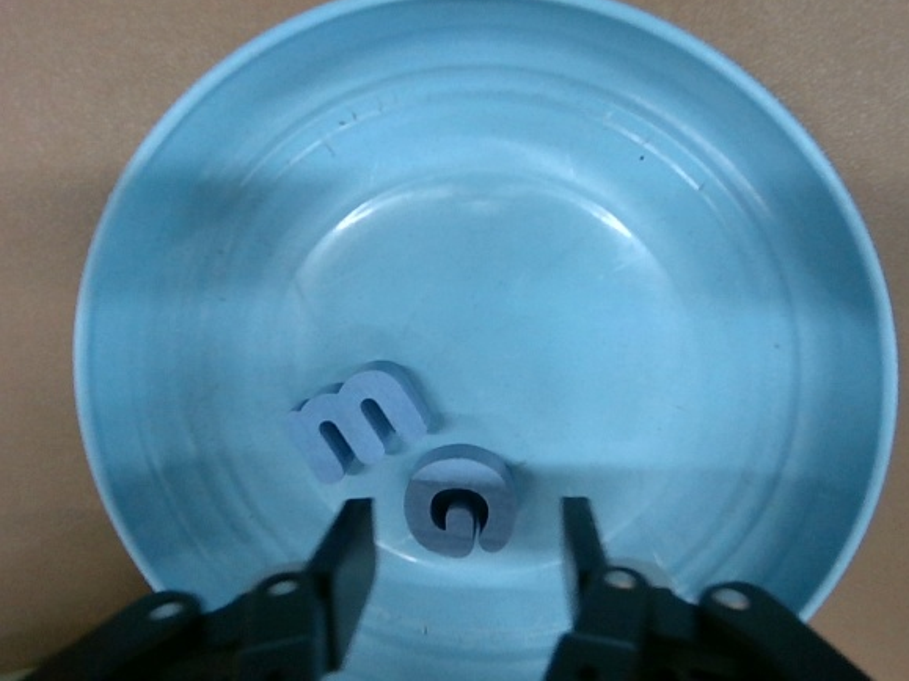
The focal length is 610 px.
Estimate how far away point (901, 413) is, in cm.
16.9
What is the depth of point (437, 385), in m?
0.166
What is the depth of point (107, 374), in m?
0.151
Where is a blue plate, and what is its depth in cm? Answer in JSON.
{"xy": [630, 243], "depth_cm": 15.5}
